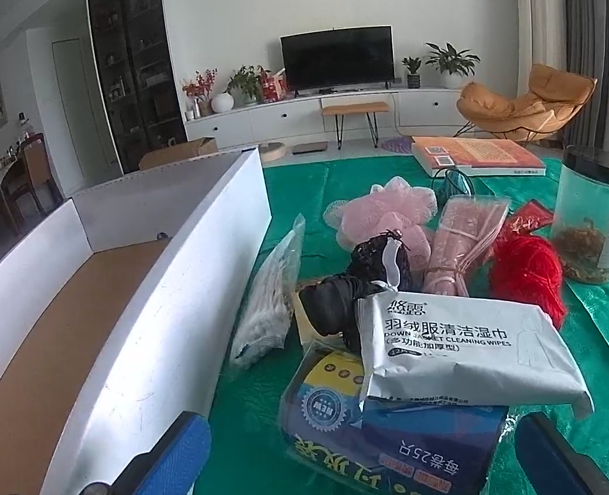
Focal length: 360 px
Question: Which has the lower depth value, the spot at (575, 345) or the spot at (366, 105)?
Answer: the spot at (575, 345)

Question: What's the camera's distance to the spot at (236, 402)? A rough figure will do.
Answer: 24 cm

Question: ok so the spot at (241, 412) and the spot at (71, 268), which one is further away from the camera in this shot
Answer: the spot at (71, 268)

Question: Could you estimate how far the spot at (209, 417) is from the camera? A rough figure will do.
Answer: 23 cm

Question: Give the depth of the spot at (153, 214) relative to the camera. A rough figure will do.
Answer: 48 cm

Question: How far is the spot at (209, 417) away from the spot at (71, 268)? A rough figure will do.
Answer: 39 cm

